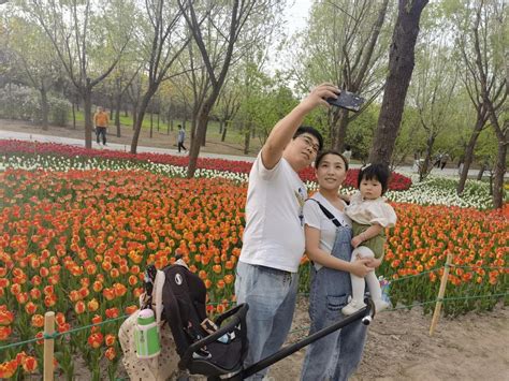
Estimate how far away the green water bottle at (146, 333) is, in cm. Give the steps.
Opposite edges: (146, 308), (148, 358)
Real size ≈ 21.0 cm
Size in the image = √((148 - 146)² + (358 - 308)²) = 50 px
Focal length ≈ 420 px
Distance = focal length × real size / size in the image = 420 × 21.0 / 50 = 176.4 cm
